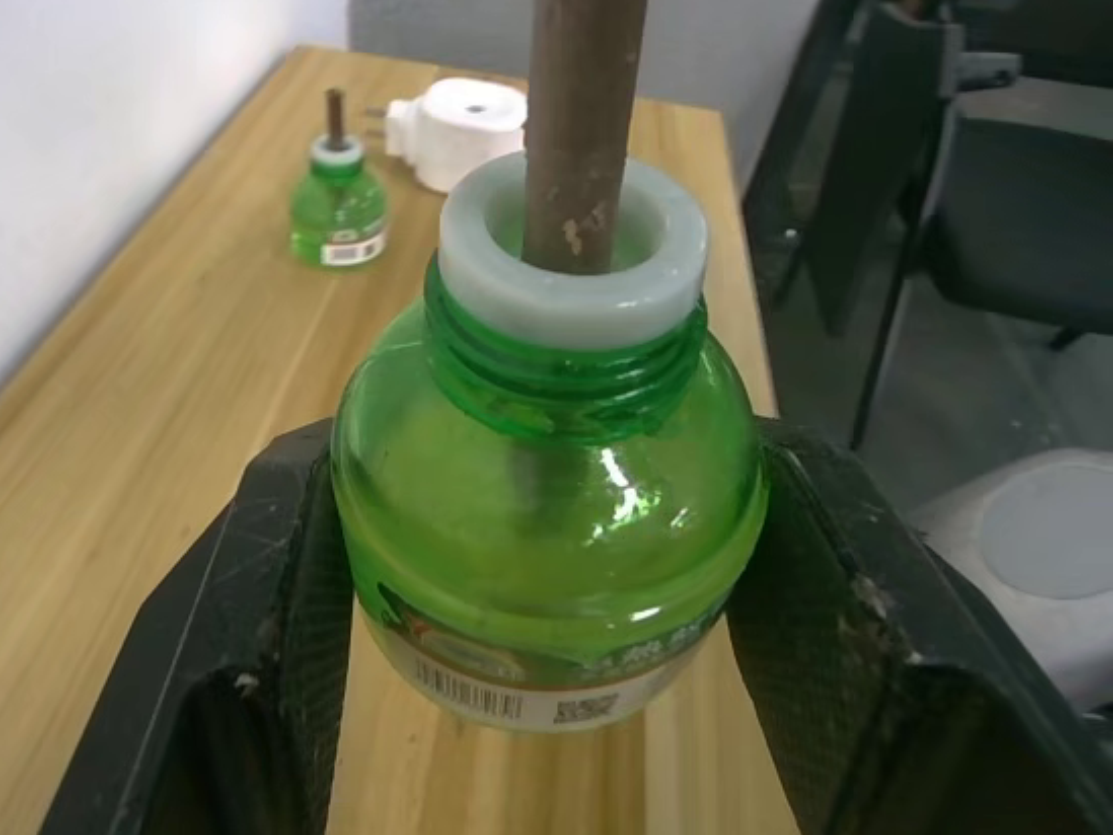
the green bottle seen at (552,489) width	4.0 centimetres
